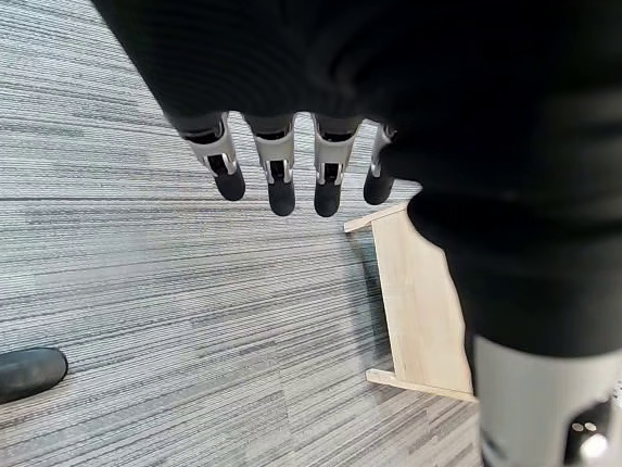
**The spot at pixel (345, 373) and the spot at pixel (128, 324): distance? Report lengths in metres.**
~0.443 m.

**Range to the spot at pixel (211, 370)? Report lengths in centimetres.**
~57.4 cm.

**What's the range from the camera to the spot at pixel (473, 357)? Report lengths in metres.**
~0.074 m.

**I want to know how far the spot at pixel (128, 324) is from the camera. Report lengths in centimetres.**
~51.6 cm.

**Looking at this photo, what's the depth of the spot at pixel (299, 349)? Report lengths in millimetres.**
~668 mm.

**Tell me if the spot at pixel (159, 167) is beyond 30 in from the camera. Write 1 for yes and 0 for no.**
0

